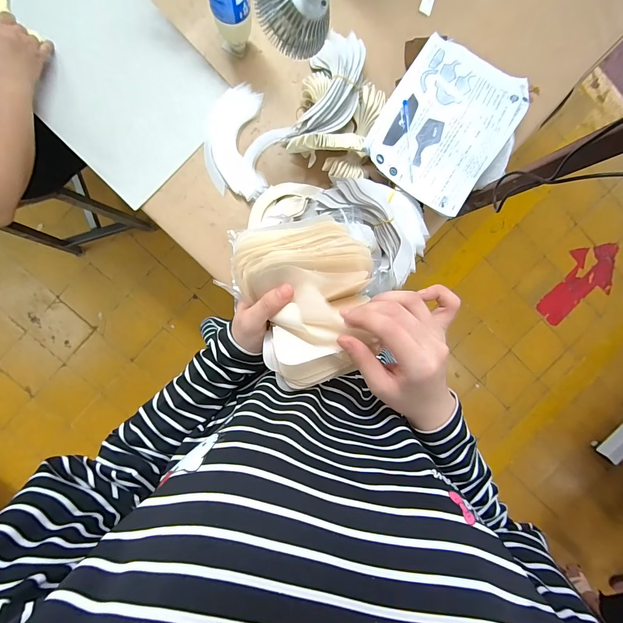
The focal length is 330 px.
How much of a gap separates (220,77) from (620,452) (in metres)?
1.991

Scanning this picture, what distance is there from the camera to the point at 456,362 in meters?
1.471

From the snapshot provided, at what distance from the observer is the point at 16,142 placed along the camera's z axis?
1.832 ft

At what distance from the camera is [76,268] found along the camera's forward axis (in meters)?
1.293

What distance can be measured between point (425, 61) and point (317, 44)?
0.319 meters

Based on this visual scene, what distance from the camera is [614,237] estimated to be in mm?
1458

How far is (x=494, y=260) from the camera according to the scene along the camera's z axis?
1.431 meters

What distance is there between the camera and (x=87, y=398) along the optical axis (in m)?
1.370

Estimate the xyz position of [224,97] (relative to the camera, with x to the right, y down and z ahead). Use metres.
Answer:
(-0.164, -0.406, 0.622)

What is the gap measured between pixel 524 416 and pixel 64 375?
200.1 cm

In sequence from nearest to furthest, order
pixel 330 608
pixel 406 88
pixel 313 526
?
pixel 330 608
pixel 313 526
pixel 406 88

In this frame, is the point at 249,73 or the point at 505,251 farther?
the point at 505,251

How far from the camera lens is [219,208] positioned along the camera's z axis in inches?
25.51

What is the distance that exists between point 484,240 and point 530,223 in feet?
0.693

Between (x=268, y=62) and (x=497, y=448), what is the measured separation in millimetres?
1681

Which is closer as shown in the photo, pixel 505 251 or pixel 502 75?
pixel 502 75

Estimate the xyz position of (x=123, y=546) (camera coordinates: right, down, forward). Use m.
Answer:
(-0.109, 0.137, 0.191)

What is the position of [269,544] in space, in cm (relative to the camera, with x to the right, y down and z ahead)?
(-2.3, 12.8, 18.1)

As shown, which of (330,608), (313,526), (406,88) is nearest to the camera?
(330,608)

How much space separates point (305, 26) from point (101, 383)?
147.6cm

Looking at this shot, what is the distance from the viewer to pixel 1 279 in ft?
4.195

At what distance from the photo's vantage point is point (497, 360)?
1.477 meters

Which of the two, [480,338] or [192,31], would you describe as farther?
[480,338]
